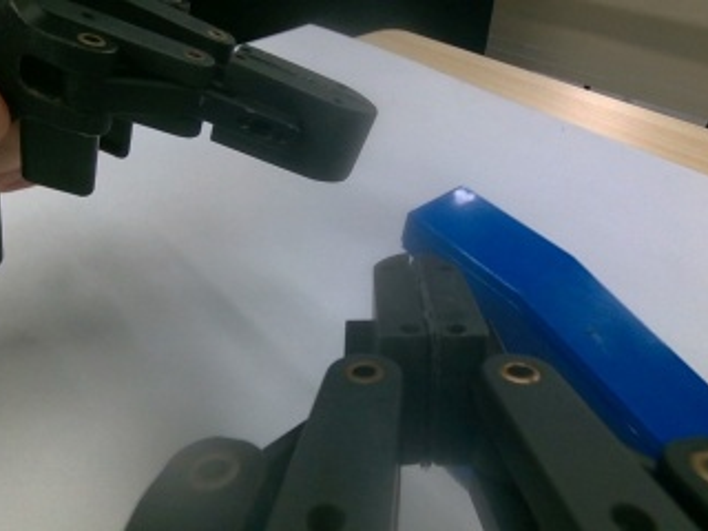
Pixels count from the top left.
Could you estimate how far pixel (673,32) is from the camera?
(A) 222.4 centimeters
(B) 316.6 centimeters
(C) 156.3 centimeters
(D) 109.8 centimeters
(D)
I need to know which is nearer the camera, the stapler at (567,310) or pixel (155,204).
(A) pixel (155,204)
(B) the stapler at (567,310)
(B)
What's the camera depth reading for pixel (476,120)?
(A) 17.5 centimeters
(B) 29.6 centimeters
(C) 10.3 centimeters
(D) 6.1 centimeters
(B)
